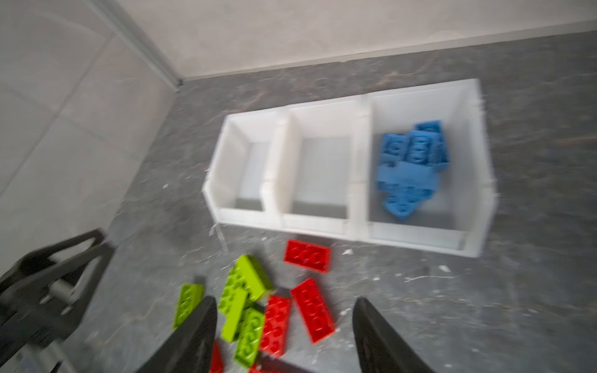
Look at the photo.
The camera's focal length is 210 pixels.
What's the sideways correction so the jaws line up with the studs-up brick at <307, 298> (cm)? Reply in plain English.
The arm's lateral step to align the jaws with the studs-up brick at <307, 298> is 3.1 centimeters to the right.

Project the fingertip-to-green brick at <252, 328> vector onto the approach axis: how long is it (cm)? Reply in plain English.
Measured along the approach axis, the fingertips are short of the green brick at <252, 328> by 12.1 centimeters.

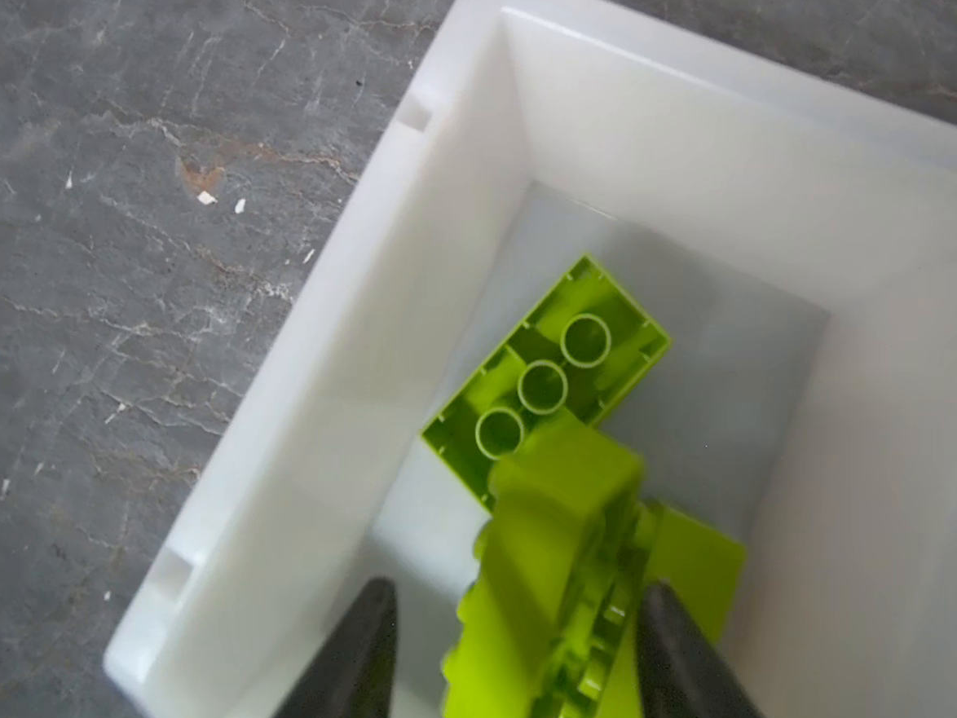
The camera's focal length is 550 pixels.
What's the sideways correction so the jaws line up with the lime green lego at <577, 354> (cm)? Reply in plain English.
The arm's lateral step to align the jaws with the lime green lego at <577, 354> is 1.7 centimeters to the right.

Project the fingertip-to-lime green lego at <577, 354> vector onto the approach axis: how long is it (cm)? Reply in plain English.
Measured along the approach axis, the fingertips are short of the lime green lego at <577, 354> by 6.3 centimeters.

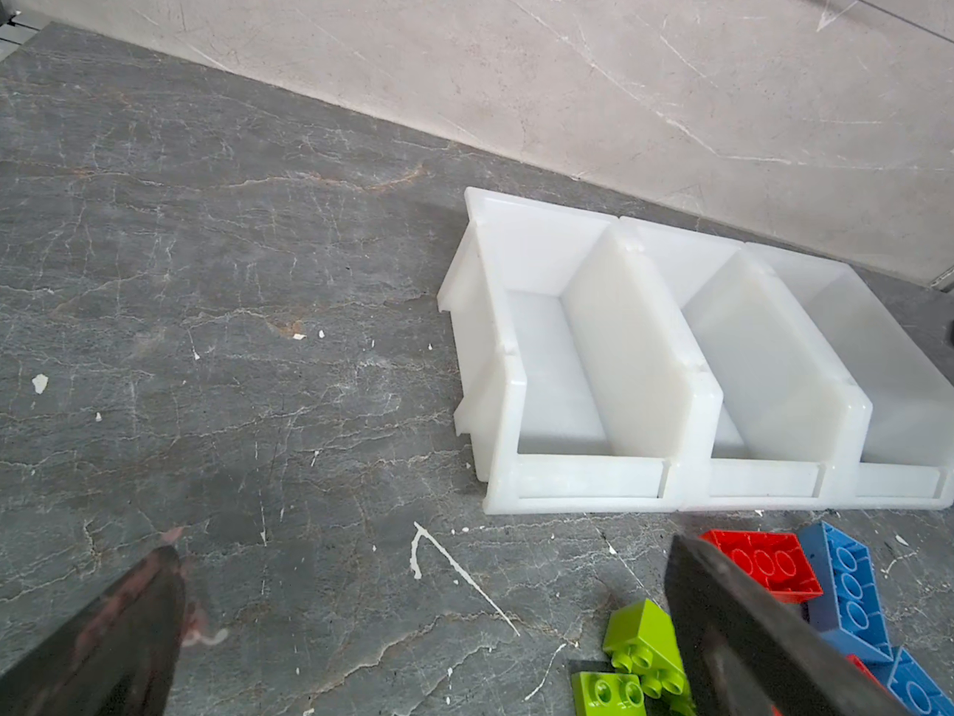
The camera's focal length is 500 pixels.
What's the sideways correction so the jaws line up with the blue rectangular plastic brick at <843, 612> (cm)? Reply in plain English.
The arm's lateral step to align the jaws with the blue rectangular plastic brick at <843, 612> is 23.7 centimeters to the right.

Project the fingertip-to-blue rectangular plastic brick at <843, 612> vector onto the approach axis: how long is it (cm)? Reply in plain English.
Measured along the approach axis, the fingertips are short of the blue rectangular plastic brick at <843, 612> by 11.5 centimeters.

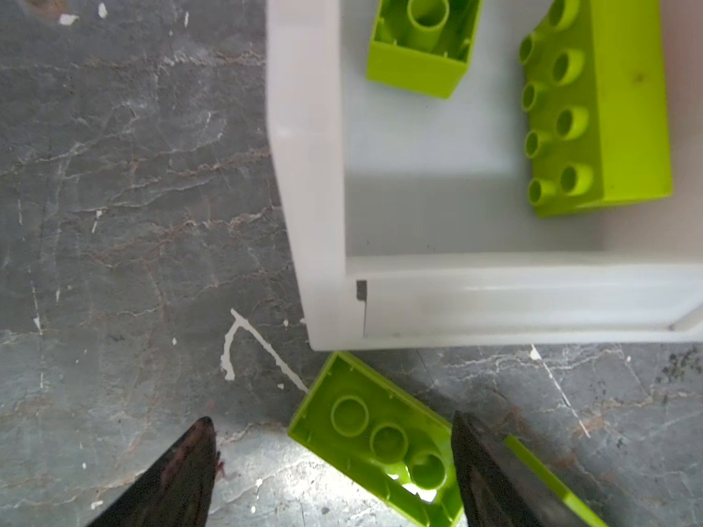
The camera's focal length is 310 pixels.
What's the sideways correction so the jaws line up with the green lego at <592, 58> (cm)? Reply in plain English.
The arm's lateral step to align the jaws with the green lego at <592, 58> is 7.5 centimeters to the right.

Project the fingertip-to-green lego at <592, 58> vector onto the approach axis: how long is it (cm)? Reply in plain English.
Measured along the approach axis, the fingertips are short of the green lego at <592, 58> by 4.2 centimeters.

